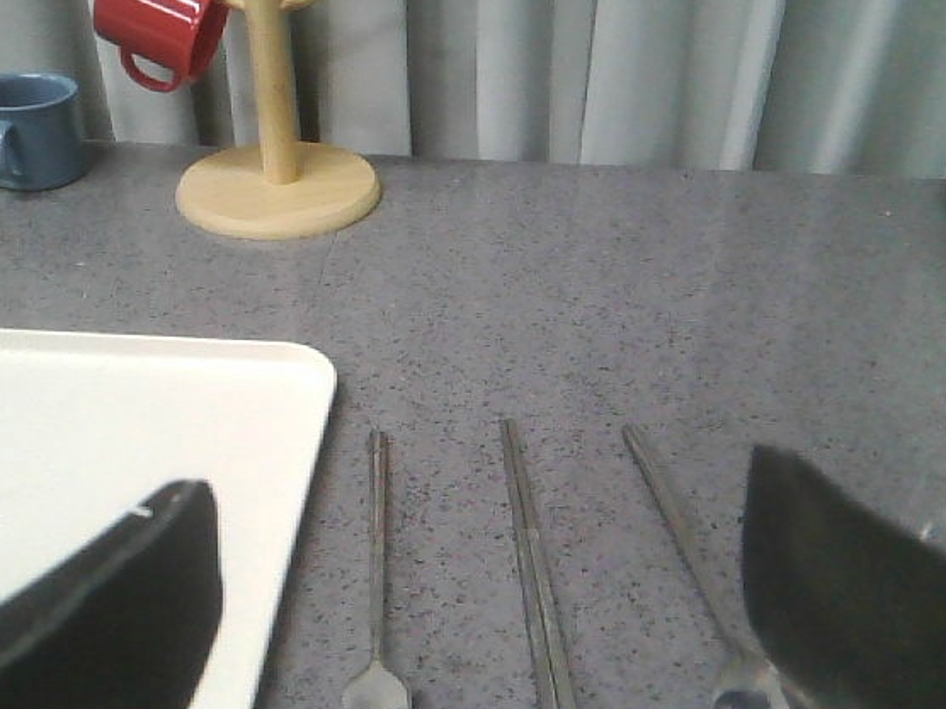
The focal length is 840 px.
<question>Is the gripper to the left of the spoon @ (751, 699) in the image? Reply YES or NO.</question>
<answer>YES.</answer>
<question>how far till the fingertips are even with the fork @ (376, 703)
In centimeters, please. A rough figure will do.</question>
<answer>14 cm.</answer>
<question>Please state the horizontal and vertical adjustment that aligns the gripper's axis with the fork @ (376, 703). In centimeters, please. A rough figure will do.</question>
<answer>Left by 4 cm and down by 17 cm.</answer>
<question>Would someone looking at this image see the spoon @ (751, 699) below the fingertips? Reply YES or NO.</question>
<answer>YES.</answer>
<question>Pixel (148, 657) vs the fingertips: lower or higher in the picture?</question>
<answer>Lower.</answer>
